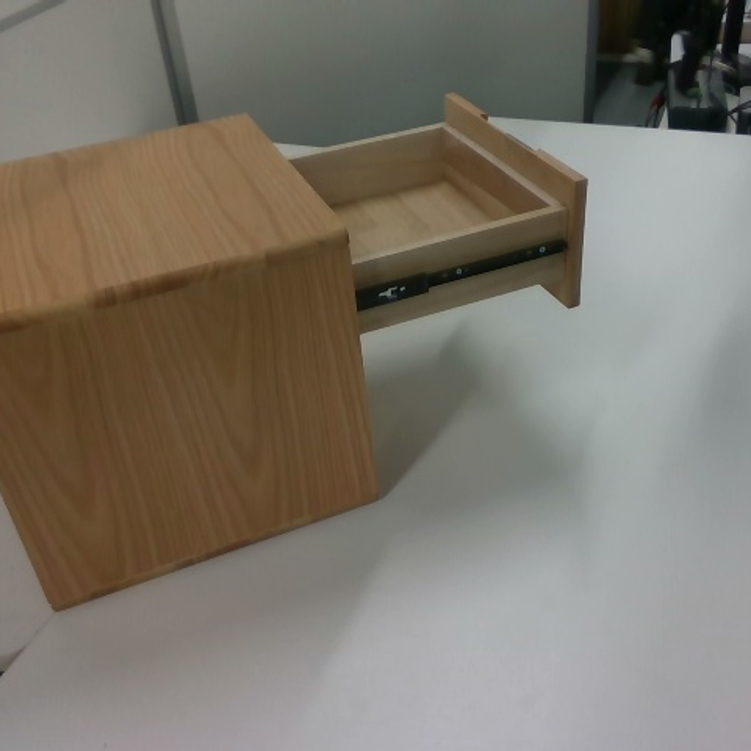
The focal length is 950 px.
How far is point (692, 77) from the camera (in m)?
1.124
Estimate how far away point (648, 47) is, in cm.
104.2
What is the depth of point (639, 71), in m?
1.061
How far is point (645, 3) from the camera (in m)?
1.026
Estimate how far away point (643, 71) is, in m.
1.059
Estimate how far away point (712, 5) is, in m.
1.100
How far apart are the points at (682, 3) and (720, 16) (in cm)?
9.0
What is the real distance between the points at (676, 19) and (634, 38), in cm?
5.3
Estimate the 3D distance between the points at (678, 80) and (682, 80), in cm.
0.6
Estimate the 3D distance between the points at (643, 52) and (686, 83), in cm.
10.5
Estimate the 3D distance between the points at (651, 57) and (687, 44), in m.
0.099
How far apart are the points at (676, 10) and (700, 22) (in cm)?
5.1
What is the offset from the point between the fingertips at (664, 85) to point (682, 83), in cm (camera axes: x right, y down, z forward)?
3.0, -1.1, 2.9
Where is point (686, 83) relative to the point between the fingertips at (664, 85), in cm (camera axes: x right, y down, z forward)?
3.3, -1.0, 2.7
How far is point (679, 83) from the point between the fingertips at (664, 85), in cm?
4.4
